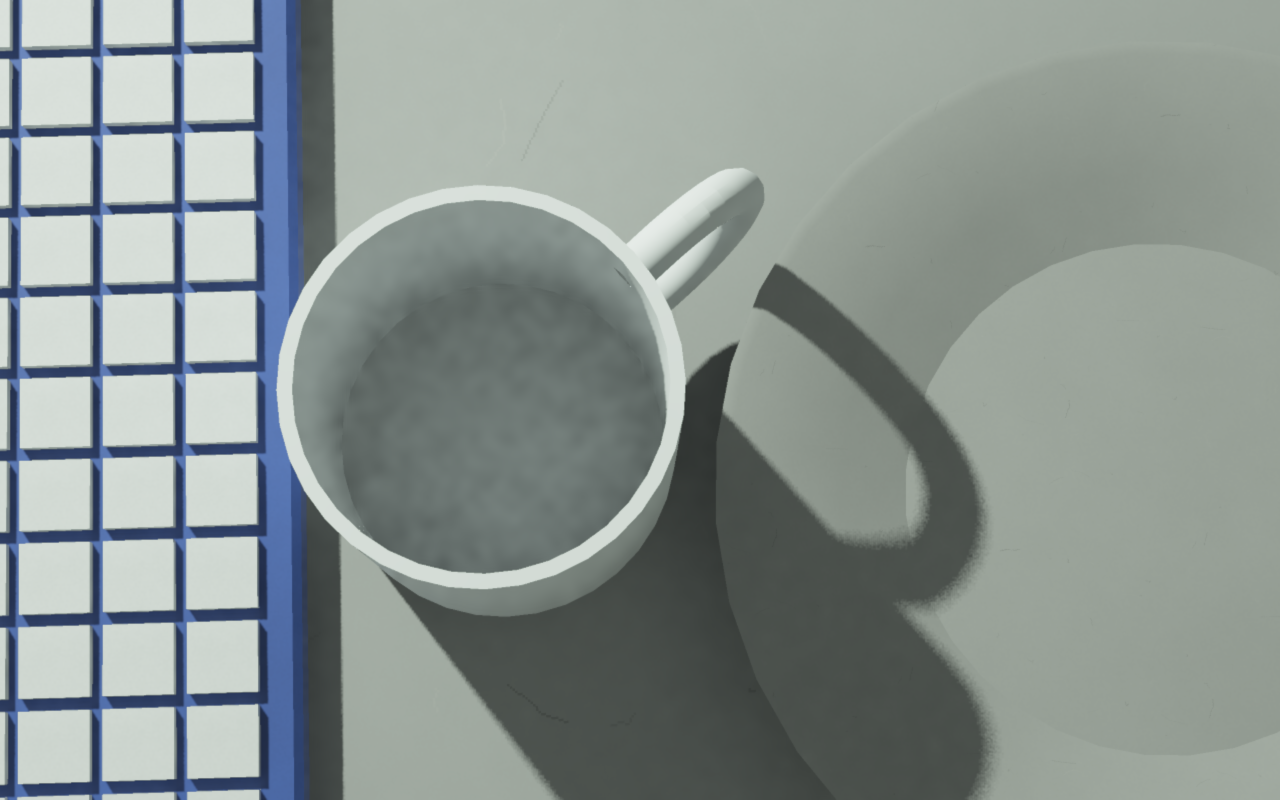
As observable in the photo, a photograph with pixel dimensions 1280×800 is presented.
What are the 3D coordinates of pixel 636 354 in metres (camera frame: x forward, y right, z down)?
(0.580, -0.001, -0.011)

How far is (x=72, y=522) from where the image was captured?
1.840 feet

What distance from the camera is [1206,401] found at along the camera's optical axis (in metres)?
0.58

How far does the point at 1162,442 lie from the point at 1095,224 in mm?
54

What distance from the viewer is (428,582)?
486mm

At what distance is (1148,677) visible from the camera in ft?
1.87

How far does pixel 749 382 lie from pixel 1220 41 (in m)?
0.15

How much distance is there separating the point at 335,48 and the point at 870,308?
5.67 inches

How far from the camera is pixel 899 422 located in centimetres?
57.7

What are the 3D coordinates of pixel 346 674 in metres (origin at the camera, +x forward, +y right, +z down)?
(0.573, -0.068, 0.064)

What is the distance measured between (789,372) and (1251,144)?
123mm

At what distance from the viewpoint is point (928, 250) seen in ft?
1.90

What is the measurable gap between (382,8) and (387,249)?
0.11 metres

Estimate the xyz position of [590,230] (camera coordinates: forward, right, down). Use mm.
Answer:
(495, -10, -34)

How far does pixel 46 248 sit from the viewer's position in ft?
1.87

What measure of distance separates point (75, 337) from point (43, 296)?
0.01 metres

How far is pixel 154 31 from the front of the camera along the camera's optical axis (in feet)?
1.90

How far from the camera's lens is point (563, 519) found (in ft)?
1.89
